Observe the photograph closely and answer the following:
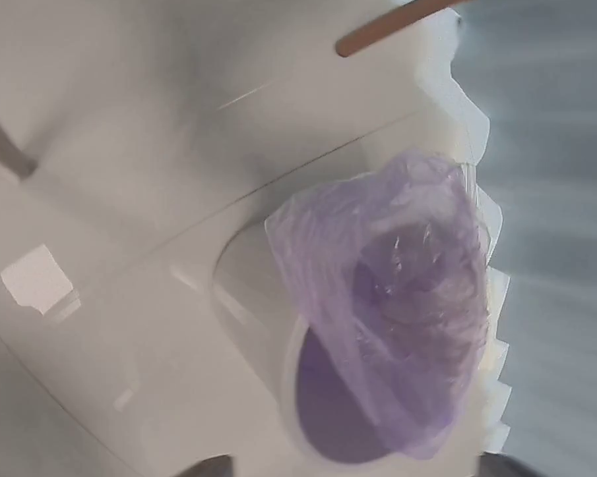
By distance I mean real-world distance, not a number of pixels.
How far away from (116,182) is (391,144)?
0.391 m

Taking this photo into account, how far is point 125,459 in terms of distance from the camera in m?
0.354

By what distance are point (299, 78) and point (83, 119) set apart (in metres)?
0.260

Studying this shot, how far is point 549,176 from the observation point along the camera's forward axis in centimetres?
46.1

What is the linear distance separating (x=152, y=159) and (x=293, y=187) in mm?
176

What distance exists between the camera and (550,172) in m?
0.461

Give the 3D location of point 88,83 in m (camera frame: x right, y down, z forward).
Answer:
(-0.218, -0.164, 0.318)

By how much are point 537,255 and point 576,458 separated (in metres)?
0.677

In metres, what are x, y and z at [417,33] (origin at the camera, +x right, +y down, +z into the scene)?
(0.192, -0.360, 0.527)

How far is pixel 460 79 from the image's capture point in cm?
52.4

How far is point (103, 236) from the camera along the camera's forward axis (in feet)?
1.119

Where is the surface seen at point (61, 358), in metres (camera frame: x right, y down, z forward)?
(-0.260, 0.119, 0.318)

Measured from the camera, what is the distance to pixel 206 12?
1.208 feet

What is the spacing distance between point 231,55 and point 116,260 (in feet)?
0.877

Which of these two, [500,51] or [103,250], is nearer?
[103,250]

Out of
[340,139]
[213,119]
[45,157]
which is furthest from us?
[340,139]

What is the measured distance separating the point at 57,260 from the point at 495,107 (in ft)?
2.276

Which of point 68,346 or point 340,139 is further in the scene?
point 340,139

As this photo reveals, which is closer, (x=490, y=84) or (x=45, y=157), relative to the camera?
(x=45, y=157)

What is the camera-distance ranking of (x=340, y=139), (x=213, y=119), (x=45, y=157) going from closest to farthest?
(x=45, y=157)
(x=213, y=119)
(x=340, y=139)

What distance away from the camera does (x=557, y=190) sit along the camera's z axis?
1.507 feet

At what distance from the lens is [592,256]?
48.8 cm

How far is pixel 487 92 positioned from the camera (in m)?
0.521
